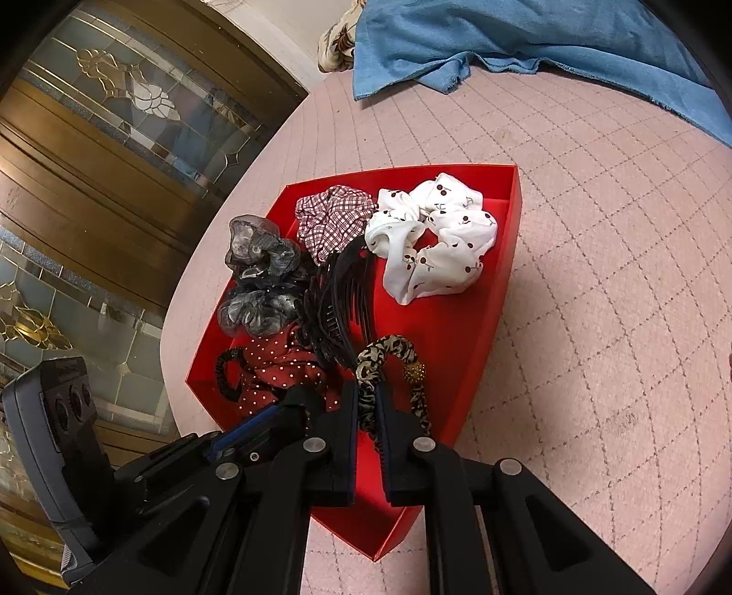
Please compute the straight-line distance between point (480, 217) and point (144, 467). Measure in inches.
I'd say 10.3 inches.
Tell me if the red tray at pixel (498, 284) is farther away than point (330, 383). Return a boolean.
false
